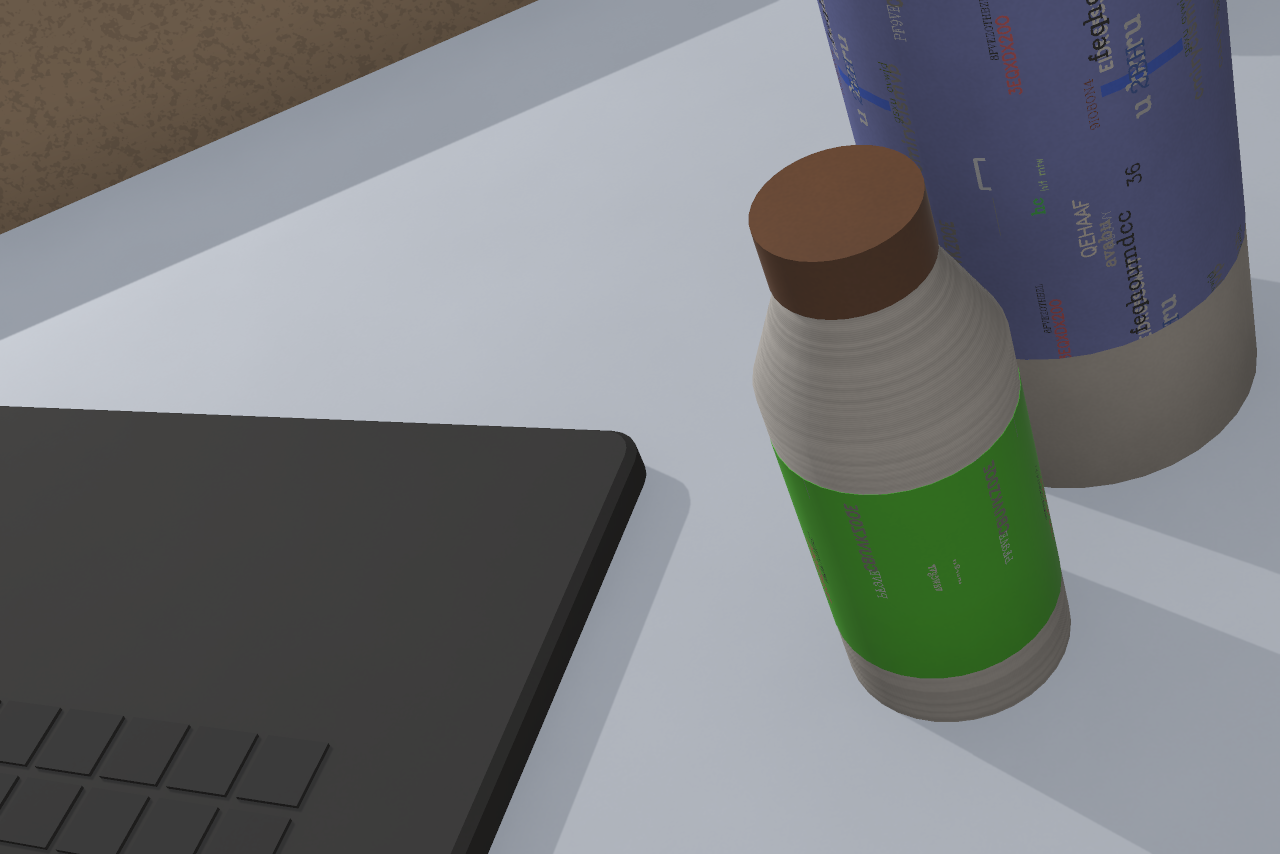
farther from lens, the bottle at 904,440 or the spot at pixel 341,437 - The spot at pixel 341,437.
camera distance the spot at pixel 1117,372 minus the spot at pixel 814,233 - 75 mm.
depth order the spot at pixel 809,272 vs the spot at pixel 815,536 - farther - The spot at pixel 815,536.
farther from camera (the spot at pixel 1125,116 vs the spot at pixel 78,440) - The spot at pixel 78,440.
